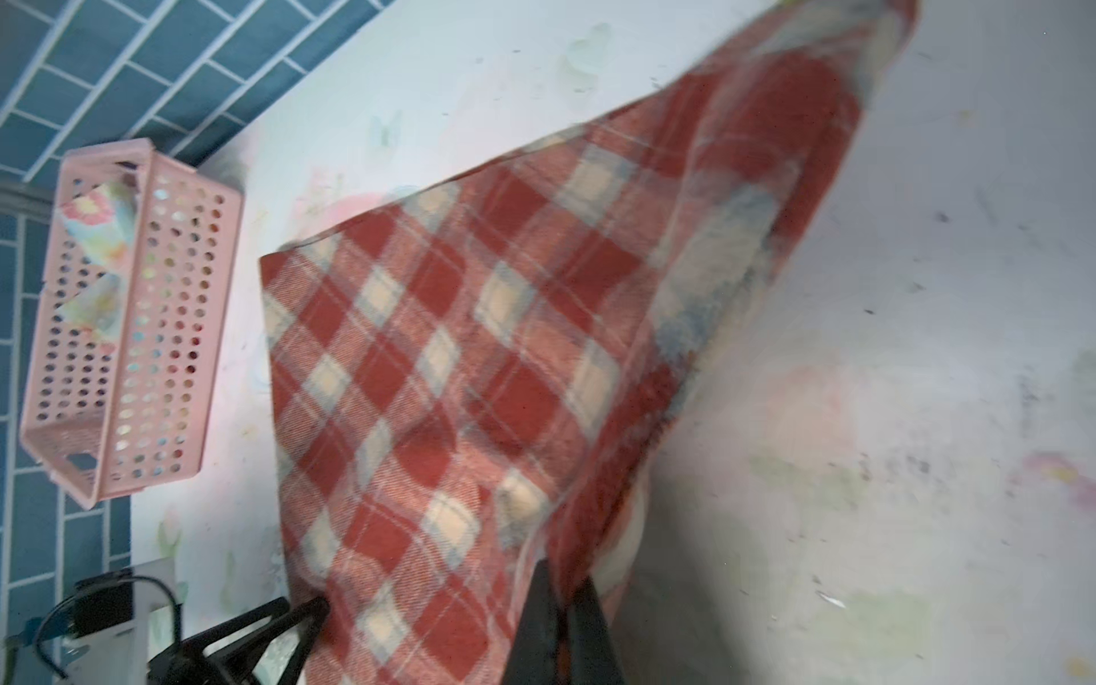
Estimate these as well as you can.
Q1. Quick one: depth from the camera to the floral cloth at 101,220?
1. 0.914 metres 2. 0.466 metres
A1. 2. 0.466 metres

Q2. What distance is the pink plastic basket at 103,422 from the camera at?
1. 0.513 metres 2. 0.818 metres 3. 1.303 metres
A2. 1. 0.513 metres

